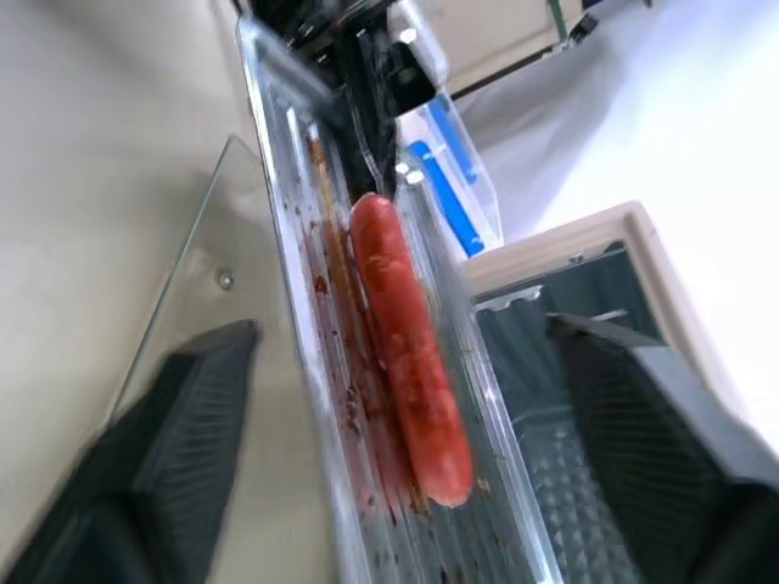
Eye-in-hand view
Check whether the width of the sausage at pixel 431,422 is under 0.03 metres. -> Yes
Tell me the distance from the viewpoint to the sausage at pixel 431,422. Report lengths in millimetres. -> ~139 millimetres
